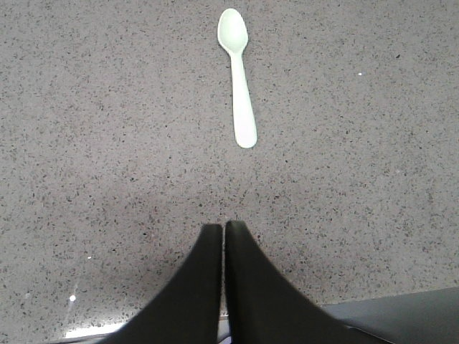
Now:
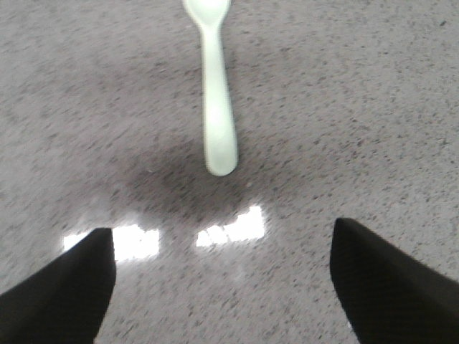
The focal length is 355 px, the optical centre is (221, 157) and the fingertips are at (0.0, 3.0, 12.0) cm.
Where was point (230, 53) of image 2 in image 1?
[249, 71]
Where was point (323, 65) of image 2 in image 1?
[316, 80]
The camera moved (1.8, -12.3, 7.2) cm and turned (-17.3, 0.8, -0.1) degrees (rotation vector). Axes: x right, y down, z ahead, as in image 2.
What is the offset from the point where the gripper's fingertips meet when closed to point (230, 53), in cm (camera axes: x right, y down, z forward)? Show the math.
Match in image 1: (249, 71)
Lens distortion: small
Without the rotation = (249, 71) rotated by (17.3, -0.8, 0.1) degrees = (248, -55)
Parallax in y = -55 − 53 = -108 px
Pixels from centre = -55 − 157 = -212 px
Depth = (focal length × move down − pixels from centre × move ahead) ÷ parallax = (355 × (-12.3) − (-212) × 7.2) ÷ (-108) = (-4366.5 − (-1526.4)) ÷ (-108) = -2840.1 ÷ (-108) = 26.3 cm
Right of the camera = (x − centre x) × depth ÷ focal length = (230 − 221) × 26.3 ÷ 355 = 0.7 cm
Down from the camera = (y − centre y) × depth ÷ focal length = (53 − 157) × 26.3 ÷ 355 = -7.7 cm
From the fingertips = (right, down, depth) − fingertips = (0.7, -7.7, 26.3) − (0.0, 3.0, 12.0) = (0.7, -10.7, 14.3) cm
Between the fingers? no
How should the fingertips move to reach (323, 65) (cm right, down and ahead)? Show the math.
Match in image 1: (316, 80)
Lens distortion: small
Without the rotation = (316, 80) rotated by (17.3, -0.8, 0.1) degrees = (322, -43)
Parallax in y = -43 − 65 = -108 px
Pixels from centre = -43 − 157 = -200 px
Depth = (focal length × move down − pixels from centre × move ahead) ÷ parallax = (355 × (-12.3) − (-200) × 7.2) ÷ (-108) = (-4366.5 − (-1440)) ÷ (-108) = -2926.5 ÷ (-108) = 27.1 cm
Right of the camera = (x − centre x) × depth ÷ focal length = (323 − 221) × 27.1 ÷ 355 = 7.8 cm
Down from the camera = (y − centre y) × depth ÷ focal length = (65 − 157) × 27.1 ÷ 355 = -7.0 cm
From the fingertips = (right, down, depth) − fingertips = (7.8, -7.0, 27.1) − (0.0, 3.0, 12.0) = (7.8, -10.0, 15.1) cm
Between the fingers? no
